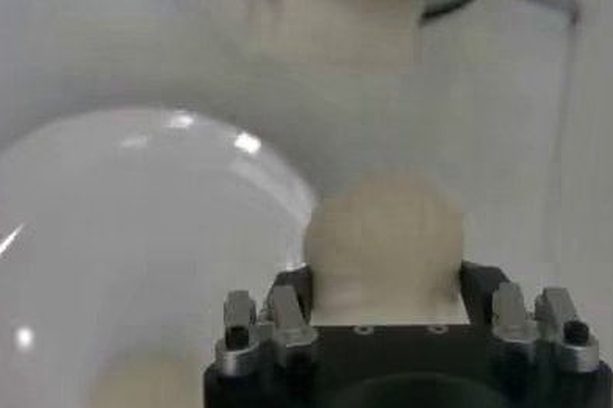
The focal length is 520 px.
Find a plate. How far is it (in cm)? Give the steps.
Location: (136, 213)
Opposite edges: (15, 145), (135, 350)
Size in pixels = sqrt((135 - 15)**2 + (350 - 145)**2) = 238 px
Actual size ~ 18.0 cm
Depth = focal length * actual size / size in pixels = 520 * 18.0 / 238 = 39.3 cm
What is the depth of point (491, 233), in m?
0.55
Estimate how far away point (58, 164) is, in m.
0.38
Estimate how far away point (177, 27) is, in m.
0.43
